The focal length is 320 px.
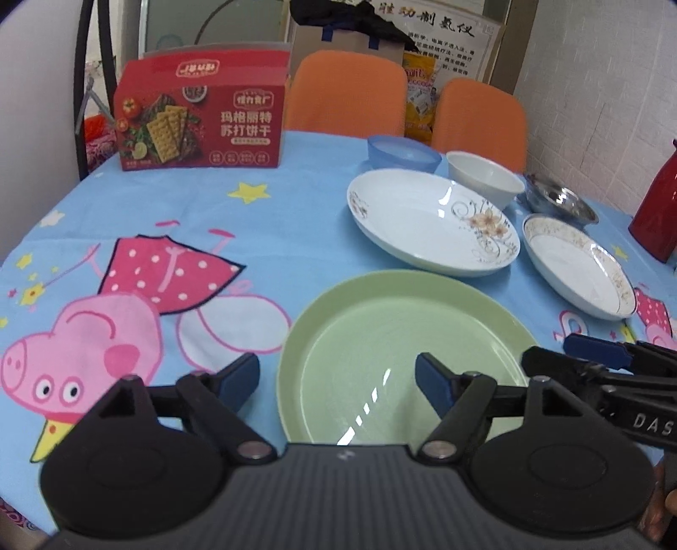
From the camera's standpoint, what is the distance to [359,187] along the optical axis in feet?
1.030

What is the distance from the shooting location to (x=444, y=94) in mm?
850

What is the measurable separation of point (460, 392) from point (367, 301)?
117mm

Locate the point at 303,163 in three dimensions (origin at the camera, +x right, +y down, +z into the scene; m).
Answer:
(-0.062, -0.156, 0.397)

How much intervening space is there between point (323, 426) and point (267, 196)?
0.809ft

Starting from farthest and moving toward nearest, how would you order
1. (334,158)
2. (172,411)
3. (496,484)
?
(334,158)
(172,411)
(496,484)

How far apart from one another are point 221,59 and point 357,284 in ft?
1.067

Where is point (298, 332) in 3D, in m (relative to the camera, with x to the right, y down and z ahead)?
(-0.030, 0.030, 0.180)

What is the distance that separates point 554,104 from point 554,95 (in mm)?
41

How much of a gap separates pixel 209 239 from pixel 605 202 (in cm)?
102.7

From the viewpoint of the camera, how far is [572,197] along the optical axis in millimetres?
419

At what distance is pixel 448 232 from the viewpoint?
319 mm

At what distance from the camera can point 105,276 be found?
203mm

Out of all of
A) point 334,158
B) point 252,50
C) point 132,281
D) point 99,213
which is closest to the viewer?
point 132,281

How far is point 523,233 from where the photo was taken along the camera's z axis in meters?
0.300

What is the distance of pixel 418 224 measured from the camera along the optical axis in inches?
12.71

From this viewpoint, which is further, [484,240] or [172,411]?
[484,240]

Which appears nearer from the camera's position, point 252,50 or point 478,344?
point 478,344

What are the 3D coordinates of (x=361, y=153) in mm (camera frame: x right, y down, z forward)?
(19, -194, 453)

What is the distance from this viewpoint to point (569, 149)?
850 millimetres

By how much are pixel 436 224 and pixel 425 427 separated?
8.90 inches

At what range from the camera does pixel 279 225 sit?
0.285 m
